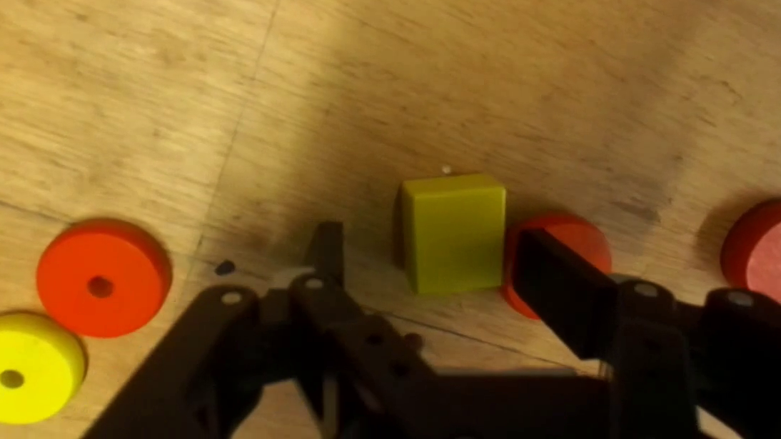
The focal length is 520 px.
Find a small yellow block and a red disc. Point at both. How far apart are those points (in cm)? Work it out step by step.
Small yellow block: pixel (454, 205), depth ≈ 14.9 cm
Red disc: pixel (105, 265), depth ≈ 15.3 cm
Gap across the image ≈ 10.3 cm
Depth gap = 15.3 − 14.9 = 0.4 cm
Straight-line distance = √(gap across the image² + depth gap²) = √(10.3² + 0.4²) = 10.3 cm
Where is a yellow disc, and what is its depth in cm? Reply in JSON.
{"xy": [19, 359], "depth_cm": 16.0}
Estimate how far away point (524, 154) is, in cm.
16.3
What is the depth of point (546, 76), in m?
0.156
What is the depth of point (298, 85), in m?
0.150
